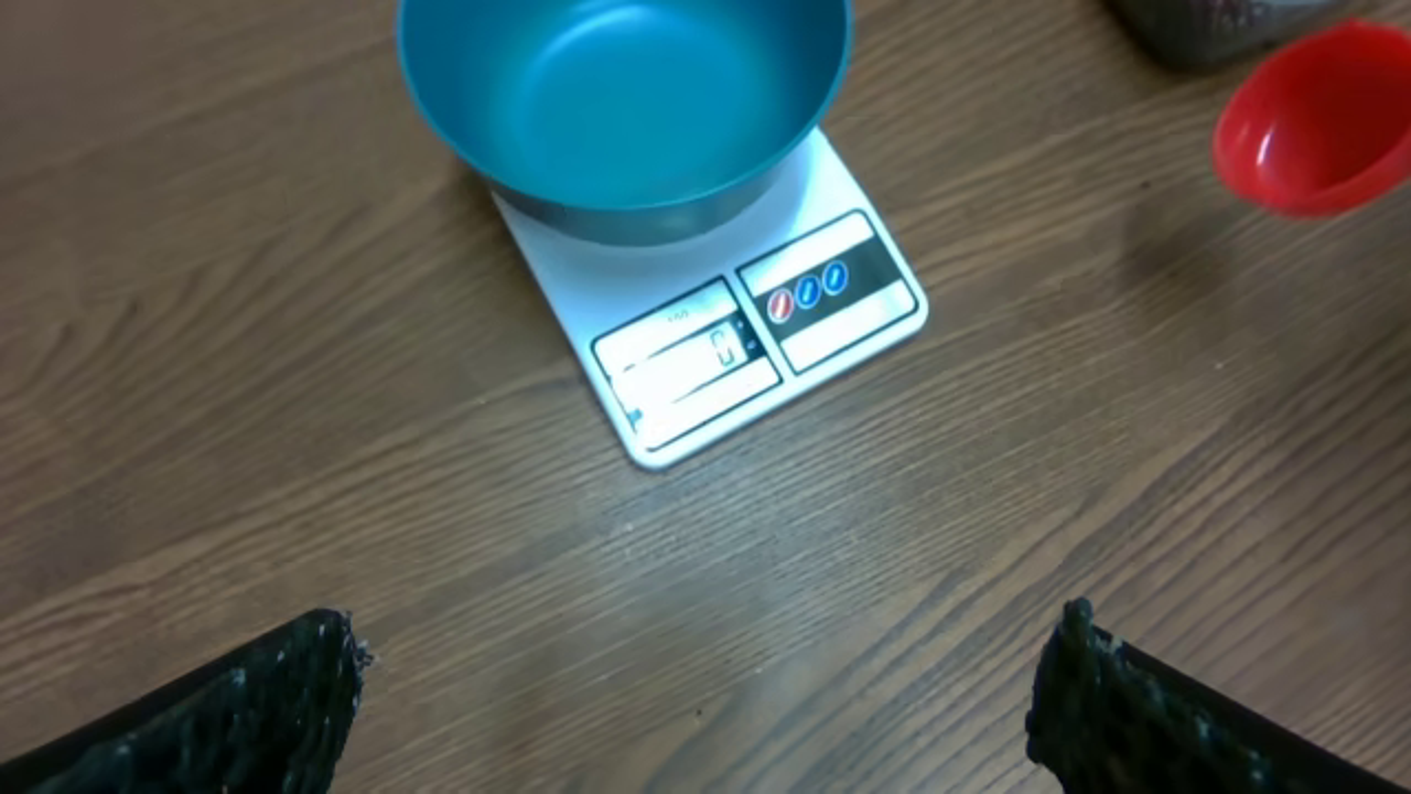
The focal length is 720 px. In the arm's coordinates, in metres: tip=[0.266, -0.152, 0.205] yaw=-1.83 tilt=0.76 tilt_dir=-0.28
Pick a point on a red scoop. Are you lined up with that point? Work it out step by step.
Red scoop: at (1312, 122)
Where the gripper would land if it went straight down: (690, 634)
Error right in the image ≈ 0.230 m
Error up in the image ≈ 0.187 m
Image right, in the arm's axes = (cos(yaw), sin(yaw)) = (cos(-1.83), sin(-1.83)) = (-0.256, -0.967)
Image up, in the arm's axes = (-sin(yaw), cos(yaw)) = (0.967, -0.256)
Move = error right · image right + error up · image up = 0.230 · (-0.256, -0.967) + 0.187 · (0.967, -0.256) = (0.122, -0.270) m
Target = tip + move = (0.266, -0.152) + (0.122, -0.270) = (0.388, -0.422) m
Distance to move = √(0.122² + (-0.270)²) = 0.296 m
Lined up (within 0.02 m)? 0.296 ≥ 0.02, so no
